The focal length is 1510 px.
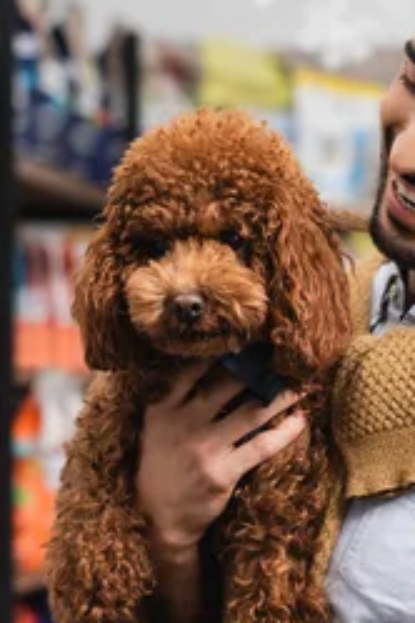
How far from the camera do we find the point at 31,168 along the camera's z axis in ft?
9.35

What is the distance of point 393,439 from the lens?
3.63 ft

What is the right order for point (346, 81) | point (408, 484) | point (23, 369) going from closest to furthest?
point (408, 484) < point (23, 369) < point (346, 81)

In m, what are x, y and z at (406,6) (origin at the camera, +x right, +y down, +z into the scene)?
(0.46, -0.71, 3.54)

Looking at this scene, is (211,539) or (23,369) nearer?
(211,539)

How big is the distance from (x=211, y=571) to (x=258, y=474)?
0.13 metres

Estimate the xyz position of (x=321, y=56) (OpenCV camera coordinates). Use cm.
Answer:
(28, -62, 372)

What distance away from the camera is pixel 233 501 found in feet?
3.88

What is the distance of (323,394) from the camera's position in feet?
3.89

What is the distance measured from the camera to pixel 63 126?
10.1 feet

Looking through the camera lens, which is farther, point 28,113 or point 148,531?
point 28,113

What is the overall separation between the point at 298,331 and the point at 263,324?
29 millimetres

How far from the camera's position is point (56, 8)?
10.4 ft

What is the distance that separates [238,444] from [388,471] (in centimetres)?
13

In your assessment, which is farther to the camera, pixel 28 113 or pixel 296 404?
pixel 28 113

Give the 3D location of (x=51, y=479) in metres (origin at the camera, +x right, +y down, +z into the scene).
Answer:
(-0.32, 0.34, 3.10)

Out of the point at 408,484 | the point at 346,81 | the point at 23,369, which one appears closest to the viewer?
the point at 408,484

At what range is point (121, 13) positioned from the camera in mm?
3889

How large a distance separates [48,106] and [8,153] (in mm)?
331

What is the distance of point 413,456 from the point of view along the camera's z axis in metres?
1.09

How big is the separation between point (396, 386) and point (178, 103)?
2713 mm

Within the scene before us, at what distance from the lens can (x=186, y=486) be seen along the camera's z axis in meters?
1.14

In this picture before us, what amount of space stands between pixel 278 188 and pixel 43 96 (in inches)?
73.5
